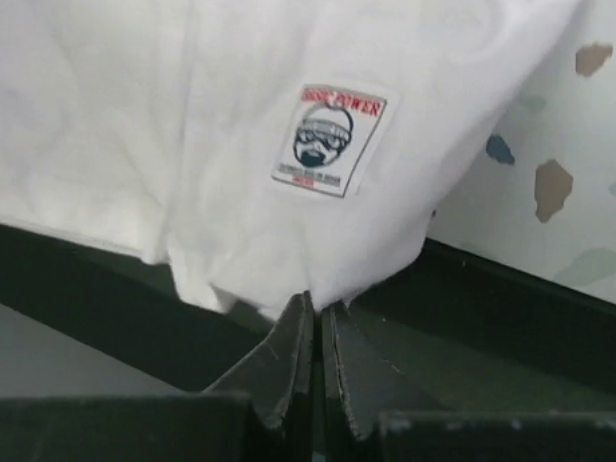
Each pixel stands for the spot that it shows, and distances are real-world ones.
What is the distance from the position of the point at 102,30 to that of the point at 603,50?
0.176 metres

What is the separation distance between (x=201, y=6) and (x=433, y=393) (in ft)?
0.557

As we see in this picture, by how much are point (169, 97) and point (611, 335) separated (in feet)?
0.596

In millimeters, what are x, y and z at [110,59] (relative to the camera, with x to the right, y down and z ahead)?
(-76, -66, 206)

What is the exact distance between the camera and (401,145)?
0.541 ft

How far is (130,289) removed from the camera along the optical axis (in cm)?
24.7

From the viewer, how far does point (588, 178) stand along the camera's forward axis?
0.168 m

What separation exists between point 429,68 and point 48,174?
0.157 m

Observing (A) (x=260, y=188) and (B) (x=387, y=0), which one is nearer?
(B) (x=387, y=0)

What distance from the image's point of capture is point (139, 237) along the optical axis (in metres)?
0.217

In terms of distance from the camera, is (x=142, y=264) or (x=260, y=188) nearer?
(x=260, y=188)

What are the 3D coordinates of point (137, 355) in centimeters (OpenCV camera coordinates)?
(-8.4, 6.1, 25.9)

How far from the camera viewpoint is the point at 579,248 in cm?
17.5

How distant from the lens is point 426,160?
0.161 metres

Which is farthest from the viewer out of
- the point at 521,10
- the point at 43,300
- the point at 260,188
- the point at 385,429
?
the point at 43,300

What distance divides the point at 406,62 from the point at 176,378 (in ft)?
0.588

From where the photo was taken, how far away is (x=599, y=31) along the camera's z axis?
155mm

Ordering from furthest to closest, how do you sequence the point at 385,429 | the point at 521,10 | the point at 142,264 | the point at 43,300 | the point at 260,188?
the point at 43,300
the point at 142,264
the point at 260,188
the point at 521,10
the point at 385,429

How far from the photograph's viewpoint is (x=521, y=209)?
178 millimetres

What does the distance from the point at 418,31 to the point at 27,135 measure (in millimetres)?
160

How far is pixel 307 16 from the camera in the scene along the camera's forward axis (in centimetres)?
17.7

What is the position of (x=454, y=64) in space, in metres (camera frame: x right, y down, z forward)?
(0.045, -0.050, 0.160)

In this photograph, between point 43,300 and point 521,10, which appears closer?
point 521,10
